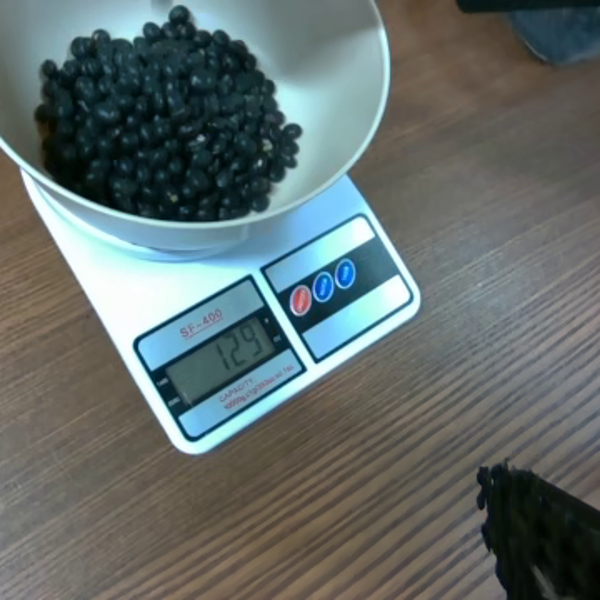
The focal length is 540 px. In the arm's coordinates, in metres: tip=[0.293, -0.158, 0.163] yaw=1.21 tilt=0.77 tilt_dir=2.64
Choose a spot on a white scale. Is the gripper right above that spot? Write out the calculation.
White scale: at (235, 324)
Where the gripper would land: (196, 478)
Offset right in the picture ~ 0.016 m
Offset up in the picture ~ 0.073 m
Picture right, in the arm's axes = (cos(yaw), sin(yaw)) = (cos(1.21), sin(1.21)) = (0.353, 0.936)
Picture up, in the arm's axes = (-sin(yaw), cos(yaw)) = (-0.936, 0.353)
Move = offset right * picture right + offset up * picture up = 0.016 * (0.353, 0.936) + 0.073 * (-0.936, 0.353) = (-0.063, 0.041) m
Target = tip + move = (0.293, -0.158) + (-0.063, 0.041) = (0.230, -0.117) m
Length of the move = sqrt((-0.063)**2 + 0.041**2) = 0.075 m
Lined up (within 0.02 m)? 0.075 >= 0.02, so no
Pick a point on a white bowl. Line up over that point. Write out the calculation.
White bowl: at (317, 42)
Where the gripper would land: (196, 478)
Offset right in the picture ~ 0.048 m
Offset up in the picture ~ 0.201 m
Picture right, in the arm's axes = (cos(yaw), sin(yaw)) = (cos(1.21), sin(1.21)) = (0.353, 0.936)
Picture up, in the arm's axes = (-sin(yaw), cos(yaw)) = (-0.936, 0.353)
Move = offset right * picture right + offset up * picture up = 0.048 * (0.353, 0.936) + 0.201 * (-0.936, 0.353) = (-0.171, 0.116) m
Target = tip + move = (0.293, -0.158) + (-0.171, 0.116) = (0.122, -0.042) m
Length of the move = sqrt((-0.171)**2 + 0.116**2) = 0.207 m
Lined up before the move (within 0.02 m)? 0.207 >= 0.02, so no
